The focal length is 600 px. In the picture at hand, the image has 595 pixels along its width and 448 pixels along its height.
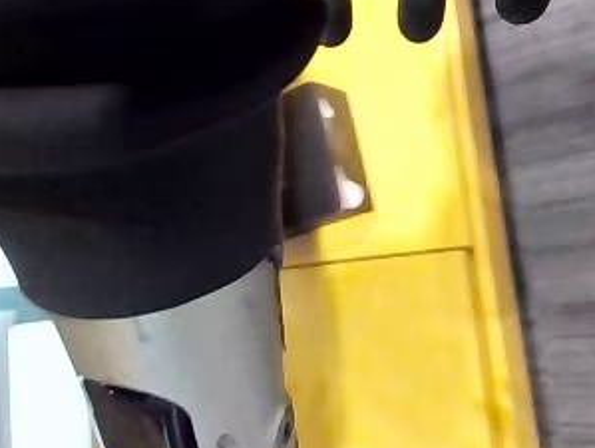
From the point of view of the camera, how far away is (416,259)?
0.456m

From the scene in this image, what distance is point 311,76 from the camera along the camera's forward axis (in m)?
0.512

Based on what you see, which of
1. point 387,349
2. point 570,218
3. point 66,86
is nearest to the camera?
point 66,86

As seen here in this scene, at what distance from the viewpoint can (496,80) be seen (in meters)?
0.644

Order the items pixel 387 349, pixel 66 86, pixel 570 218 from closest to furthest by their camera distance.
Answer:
pixel 66 86 → pixel 387 349 → pixel 570 218

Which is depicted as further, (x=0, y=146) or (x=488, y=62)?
(x=488, y=62)

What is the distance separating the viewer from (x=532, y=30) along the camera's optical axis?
0.623 meters

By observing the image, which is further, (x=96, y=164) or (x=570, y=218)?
(x=570, y=218)

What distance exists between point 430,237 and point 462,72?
0.131m

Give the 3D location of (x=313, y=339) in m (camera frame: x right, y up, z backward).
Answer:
(0.014, -0.093, -0.505)

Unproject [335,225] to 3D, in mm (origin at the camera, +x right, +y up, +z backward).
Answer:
(32, 0, -498)

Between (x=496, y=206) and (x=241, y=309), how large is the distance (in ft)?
1.454

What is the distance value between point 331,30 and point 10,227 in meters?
0.106

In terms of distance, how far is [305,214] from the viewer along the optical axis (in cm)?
45.7

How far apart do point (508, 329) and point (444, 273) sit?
0.062 m

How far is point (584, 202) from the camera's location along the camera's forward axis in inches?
23.27

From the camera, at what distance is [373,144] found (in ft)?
1.570

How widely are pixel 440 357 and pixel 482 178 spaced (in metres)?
0.138

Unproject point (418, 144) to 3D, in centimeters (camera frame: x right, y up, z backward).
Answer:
(9.5, 6.2, -45.8)

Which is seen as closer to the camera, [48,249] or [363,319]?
[48,249]

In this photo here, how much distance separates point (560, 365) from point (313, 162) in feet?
1.141

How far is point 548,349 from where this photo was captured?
0.610m

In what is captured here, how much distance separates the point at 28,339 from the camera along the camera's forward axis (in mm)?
981
